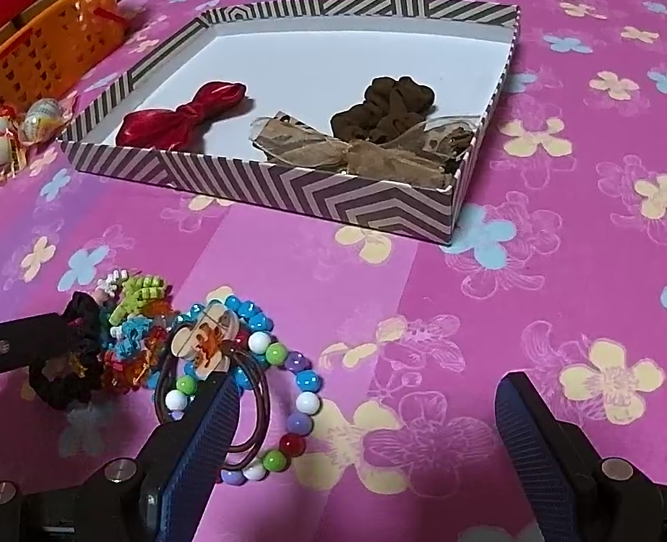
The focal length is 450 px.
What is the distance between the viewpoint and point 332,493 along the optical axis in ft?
0.502

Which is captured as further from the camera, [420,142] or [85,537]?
[420,142]

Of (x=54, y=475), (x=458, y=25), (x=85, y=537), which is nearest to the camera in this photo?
(x=85, y=537)

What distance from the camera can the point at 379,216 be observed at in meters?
0.212

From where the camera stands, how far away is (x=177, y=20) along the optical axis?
53.4 centimetres

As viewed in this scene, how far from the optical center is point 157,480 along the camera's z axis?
73 millimetres

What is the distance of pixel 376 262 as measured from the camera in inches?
8.38

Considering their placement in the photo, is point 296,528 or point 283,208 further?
point 283,208

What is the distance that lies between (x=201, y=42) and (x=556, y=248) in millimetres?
411

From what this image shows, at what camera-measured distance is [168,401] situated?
175mm

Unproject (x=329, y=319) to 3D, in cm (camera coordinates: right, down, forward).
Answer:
(-0.2, 2.2, 20.0)

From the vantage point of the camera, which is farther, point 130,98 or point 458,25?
point 130,98

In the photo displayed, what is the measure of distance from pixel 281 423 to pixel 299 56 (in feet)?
1.016

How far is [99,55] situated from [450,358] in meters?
0.621

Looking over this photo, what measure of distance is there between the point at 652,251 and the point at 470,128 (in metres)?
0.111

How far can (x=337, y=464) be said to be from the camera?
0.160 m

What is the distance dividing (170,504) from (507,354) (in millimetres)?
143

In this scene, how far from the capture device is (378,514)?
0.145 meters

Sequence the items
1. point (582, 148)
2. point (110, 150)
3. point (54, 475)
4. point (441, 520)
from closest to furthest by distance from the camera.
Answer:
point (441, 520)
point (54, 475)
point (582, 148)
point (110, 150)

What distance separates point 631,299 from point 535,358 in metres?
0.057

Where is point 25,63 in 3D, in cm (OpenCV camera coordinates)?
(-38.4, -25.2, 40.9)

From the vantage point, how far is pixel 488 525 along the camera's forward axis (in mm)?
133

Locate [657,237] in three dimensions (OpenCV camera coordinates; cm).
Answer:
(16.5, -1.7, 18.3)
